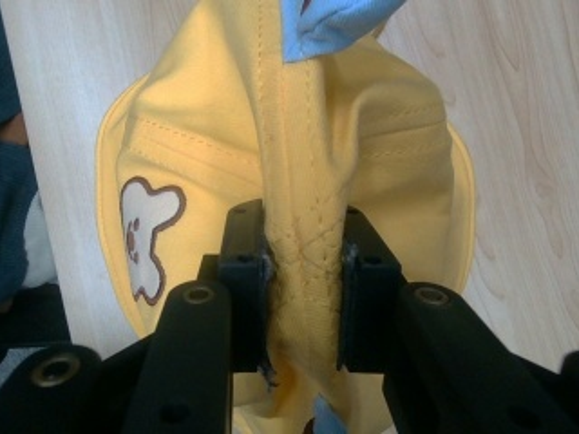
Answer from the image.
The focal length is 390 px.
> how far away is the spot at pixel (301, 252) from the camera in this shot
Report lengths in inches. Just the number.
3.4
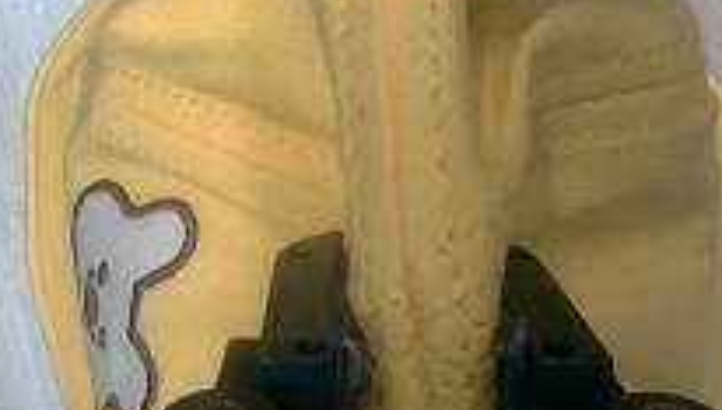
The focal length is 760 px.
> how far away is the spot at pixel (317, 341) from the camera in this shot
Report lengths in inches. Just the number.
3.1
